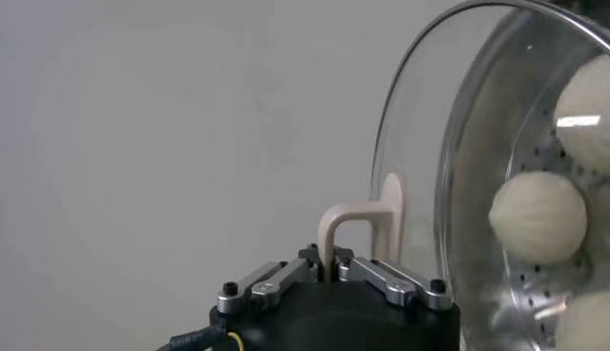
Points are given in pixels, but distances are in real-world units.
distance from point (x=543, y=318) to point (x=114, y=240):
605 millimeters
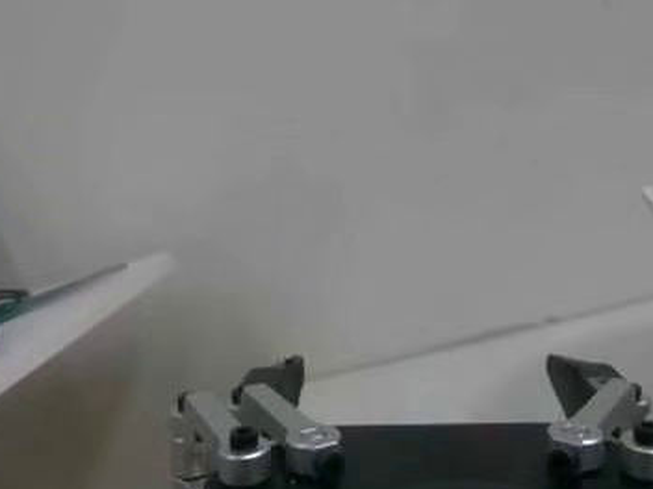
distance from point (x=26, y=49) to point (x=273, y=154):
306 millimeters
